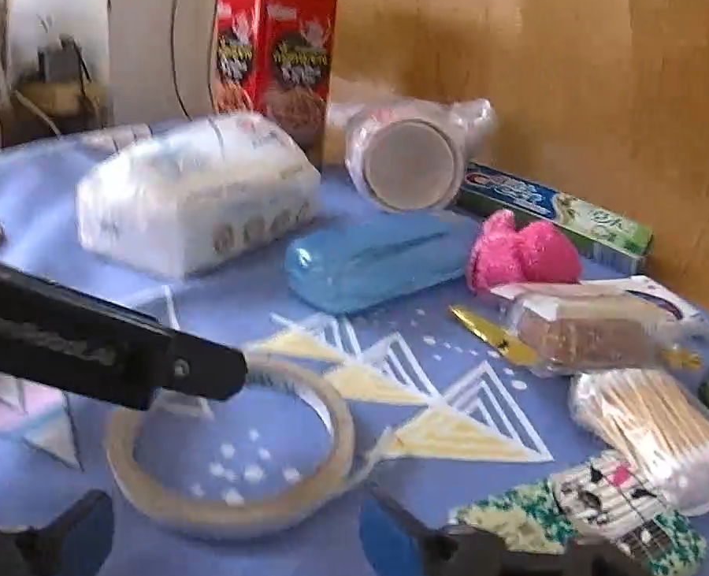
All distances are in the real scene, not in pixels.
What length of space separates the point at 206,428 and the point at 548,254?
0.676 ft

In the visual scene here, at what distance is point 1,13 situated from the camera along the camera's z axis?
0.749 m

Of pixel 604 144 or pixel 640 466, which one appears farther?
pixel 604 144

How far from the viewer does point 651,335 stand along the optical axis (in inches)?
10.26

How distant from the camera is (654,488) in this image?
0.593 feet

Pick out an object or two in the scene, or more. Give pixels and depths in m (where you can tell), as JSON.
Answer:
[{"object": "pink fuzzy sock ball", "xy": [523, 250], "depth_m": 0.318}, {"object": "blue case", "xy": [377, 258], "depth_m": 0.325}, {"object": "patterned sock", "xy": [590, 503], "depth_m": 0.172}, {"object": "white tissue pack", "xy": [196, 191], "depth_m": 0.322}, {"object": "clear tape roll", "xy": [232, 452]}]

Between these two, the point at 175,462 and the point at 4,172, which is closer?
the point at 175,462

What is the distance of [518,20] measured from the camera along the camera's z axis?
1.688 feet

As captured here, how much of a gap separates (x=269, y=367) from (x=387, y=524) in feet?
0.471

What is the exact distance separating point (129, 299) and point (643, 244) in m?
0.389

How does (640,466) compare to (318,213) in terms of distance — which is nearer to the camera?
(640,466)

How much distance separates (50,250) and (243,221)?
0.412 feet

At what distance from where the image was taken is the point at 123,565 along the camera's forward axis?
0.495ft

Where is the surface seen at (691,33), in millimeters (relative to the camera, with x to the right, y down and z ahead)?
(297, -222, 412)

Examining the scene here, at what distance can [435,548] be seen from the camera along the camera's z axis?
9.3 cm

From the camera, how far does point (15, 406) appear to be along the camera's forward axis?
0.668 feet

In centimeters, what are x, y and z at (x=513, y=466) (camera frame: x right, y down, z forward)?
(6.4, 6.6, 21.6)

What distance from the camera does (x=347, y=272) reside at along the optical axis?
311mm
